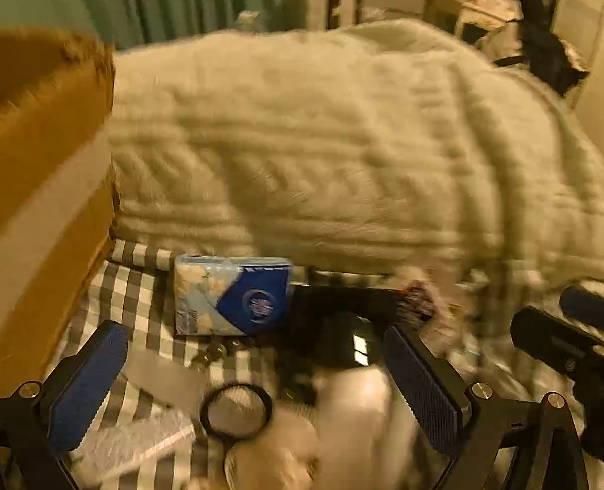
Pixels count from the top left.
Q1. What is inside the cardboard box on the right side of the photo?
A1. The cardboard box is on the left side, not the right, and its contents can't be seen.

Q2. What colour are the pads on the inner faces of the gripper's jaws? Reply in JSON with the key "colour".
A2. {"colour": "blue"}

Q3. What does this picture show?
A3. A gripper's padded jaws are open over a jumble of small items on a checked cloth, with a pale bulky blanket behind them and a cardboard box on the left.

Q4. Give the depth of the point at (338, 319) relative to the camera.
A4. approximately 18.0 cm

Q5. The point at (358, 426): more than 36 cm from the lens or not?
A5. no

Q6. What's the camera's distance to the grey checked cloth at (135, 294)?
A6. approximately 17.7 cm

